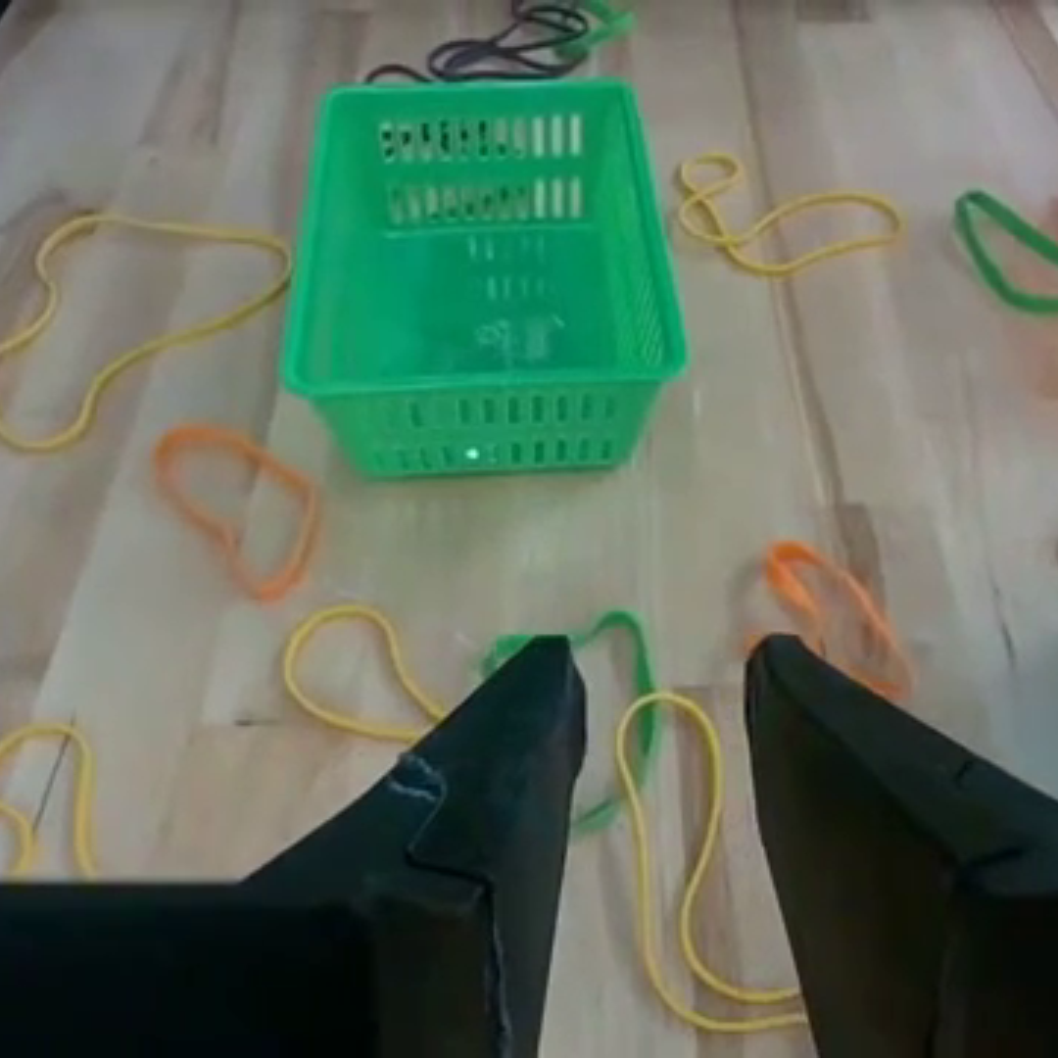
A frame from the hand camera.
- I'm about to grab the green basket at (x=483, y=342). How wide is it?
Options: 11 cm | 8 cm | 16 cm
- 11 cm
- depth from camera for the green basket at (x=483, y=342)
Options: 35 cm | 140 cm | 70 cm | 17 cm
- 35 cm
